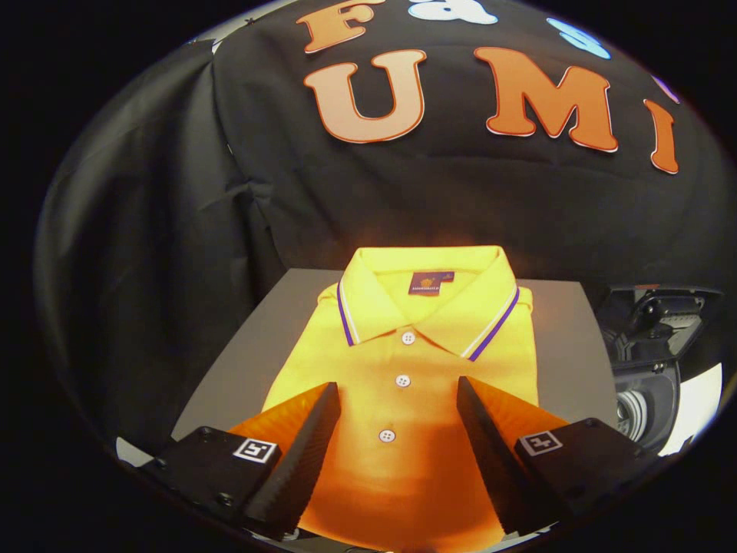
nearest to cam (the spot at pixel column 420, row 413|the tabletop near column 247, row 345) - the spot at pixel column 420, row 413
